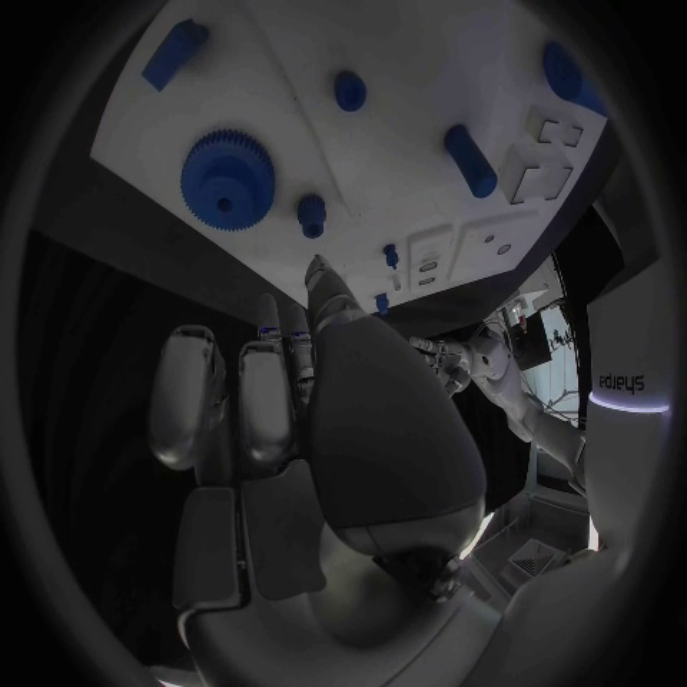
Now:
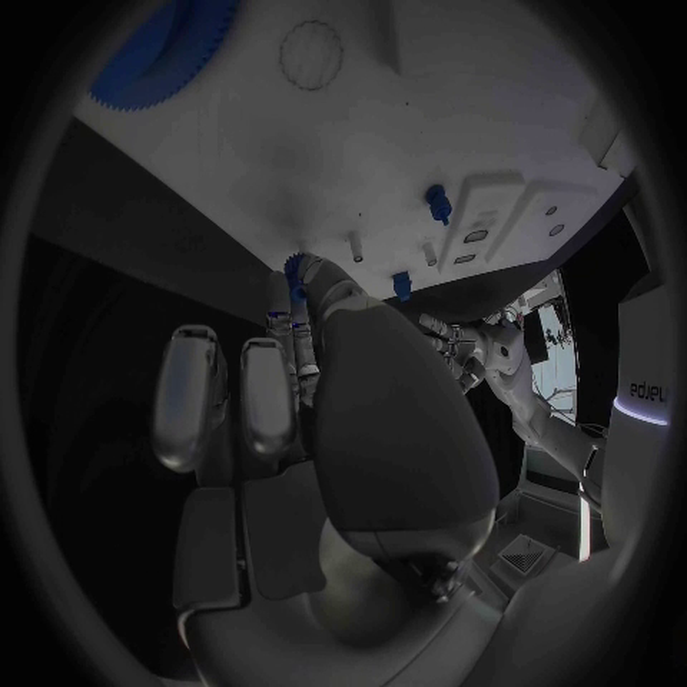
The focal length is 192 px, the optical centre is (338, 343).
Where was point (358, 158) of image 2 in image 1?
[337, 241]
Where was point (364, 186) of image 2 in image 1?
[343, 253]
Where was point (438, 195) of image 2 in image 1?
[389, 251]
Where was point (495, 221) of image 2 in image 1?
[440, 255]
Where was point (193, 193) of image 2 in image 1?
[248, 260]
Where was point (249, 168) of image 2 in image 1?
[280, 250]
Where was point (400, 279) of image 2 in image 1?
[380, 299]
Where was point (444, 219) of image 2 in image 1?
[393, 265]
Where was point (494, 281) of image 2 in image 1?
[466, 292]
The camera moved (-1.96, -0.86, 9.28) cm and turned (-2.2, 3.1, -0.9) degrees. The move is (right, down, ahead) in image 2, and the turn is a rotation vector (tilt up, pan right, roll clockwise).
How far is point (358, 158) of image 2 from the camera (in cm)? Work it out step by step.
Same point in image 1: (337, 241)
Lens distortion: too large to triangulate
Estimated depth ≈ 8.5 cm
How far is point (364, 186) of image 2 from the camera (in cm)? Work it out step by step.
Same point in image 1: (343, 253)
Lens distortion: too large to triangulate
Estimated depth ≈ 10.2 cm
